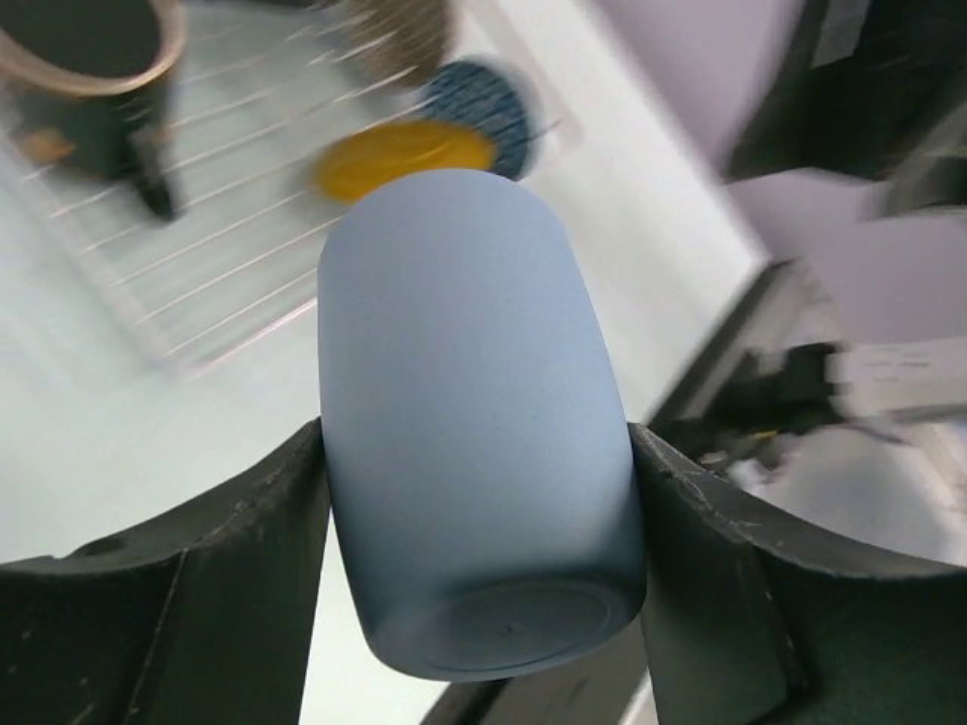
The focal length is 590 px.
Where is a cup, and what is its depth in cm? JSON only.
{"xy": [476, 423], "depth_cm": 10.5}
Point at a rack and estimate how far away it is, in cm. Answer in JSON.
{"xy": [227, 242], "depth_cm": 46.5}
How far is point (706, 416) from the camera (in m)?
0.687
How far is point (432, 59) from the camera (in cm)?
50.9
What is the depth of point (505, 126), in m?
0.503
